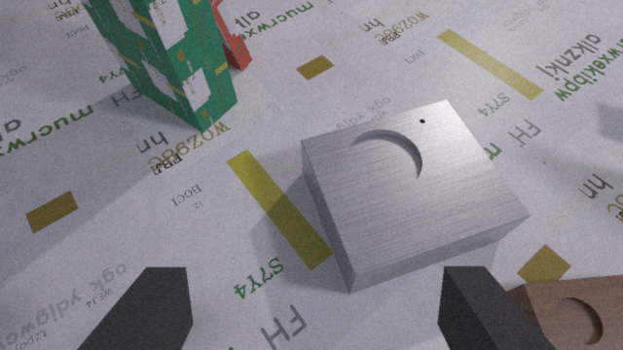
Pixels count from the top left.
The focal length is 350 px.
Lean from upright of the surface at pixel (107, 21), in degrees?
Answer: 0°
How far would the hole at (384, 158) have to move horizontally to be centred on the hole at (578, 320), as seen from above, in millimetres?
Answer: 127mm
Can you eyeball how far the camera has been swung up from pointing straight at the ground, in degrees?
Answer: 31°
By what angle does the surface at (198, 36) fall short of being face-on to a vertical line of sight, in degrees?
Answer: 90°
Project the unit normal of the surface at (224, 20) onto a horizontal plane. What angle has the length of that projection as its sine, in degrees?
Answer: 90°
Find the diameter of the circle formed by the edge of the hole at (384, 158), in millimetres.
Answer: 45mm
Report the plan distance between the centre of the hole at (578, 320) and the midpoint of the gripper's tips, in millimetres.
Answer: 133mm
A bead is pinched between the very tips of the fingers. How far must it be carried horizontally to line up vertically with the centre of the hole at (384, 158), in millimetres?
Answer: 103mm
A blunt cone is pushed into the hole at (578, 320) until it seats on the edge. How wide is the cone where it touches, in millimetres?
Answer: 23mm
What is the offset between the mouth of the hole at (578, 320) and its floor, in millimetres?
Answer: 3mm
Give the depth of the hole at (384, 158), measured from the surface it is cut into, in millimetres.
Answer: 4mm
